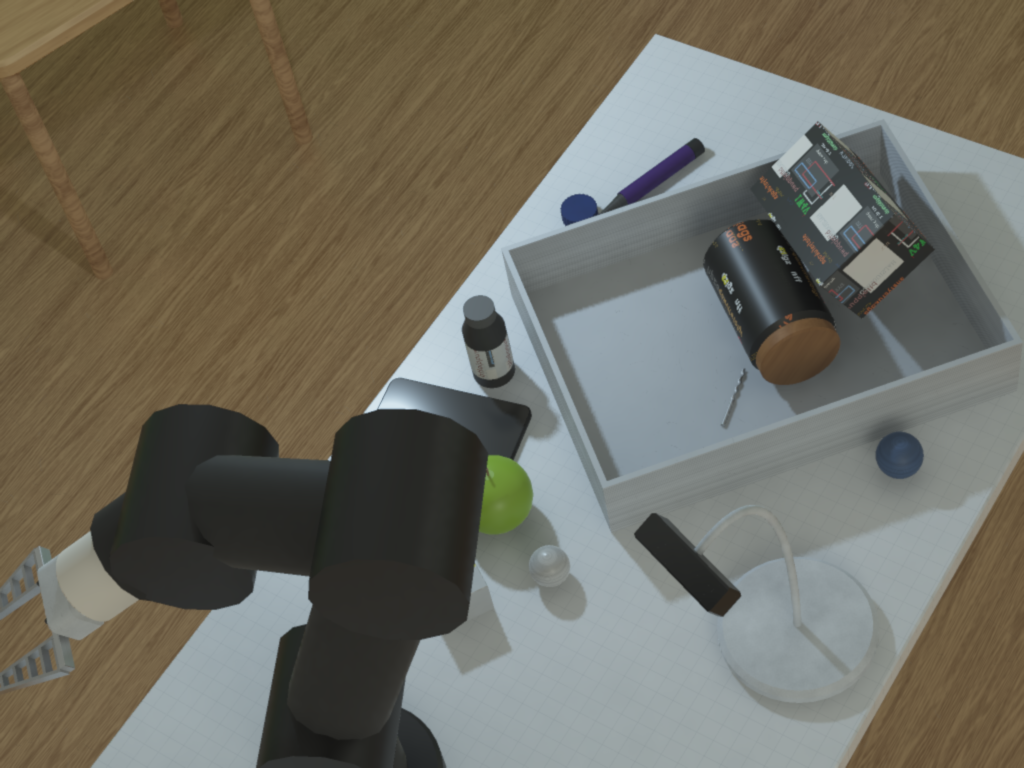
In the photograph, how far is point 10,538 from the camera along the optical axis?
2721 mm

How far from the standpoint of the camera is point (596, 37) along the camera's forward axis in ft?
10.290

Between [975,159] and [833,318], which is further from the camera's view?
[975,159]

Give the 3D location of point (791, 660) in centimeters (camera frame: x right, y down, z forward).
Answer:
(23.8, 23.5, 167.1)

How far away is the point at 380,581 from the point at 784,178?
791 millimetres

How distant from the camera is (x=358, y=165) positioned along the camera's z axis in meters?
3.044

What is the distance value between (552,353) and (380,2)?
4.884 feet

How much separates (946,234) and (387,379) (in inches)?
43.99

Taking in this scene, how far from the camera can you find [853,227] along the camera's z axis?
70.36 inches

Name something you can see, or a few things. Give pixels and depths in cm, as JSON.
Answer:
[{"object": "cap", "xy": [578, 208], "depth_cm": 200.5}, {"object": "ball", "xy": [549, 566], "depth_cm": 173.9}]

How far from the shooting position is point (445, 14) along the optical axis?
10.549 feet

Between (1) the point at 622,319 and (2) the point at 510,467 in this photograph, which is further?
(1) the point at 622,319

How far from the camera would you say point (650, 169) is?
6.628 ft

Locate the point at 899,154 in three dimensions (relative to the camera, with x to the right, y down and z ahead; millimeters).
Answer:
(376, -223, 1909)

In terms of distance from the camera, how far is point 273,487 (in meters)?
1.348

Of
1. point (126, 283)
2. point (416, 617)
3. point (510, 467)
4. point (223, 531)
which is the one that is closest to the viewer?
point (416, 617)

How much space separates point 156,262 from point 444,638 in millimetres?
1385

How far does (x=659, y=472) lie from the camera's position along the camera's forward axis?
5.707 feet
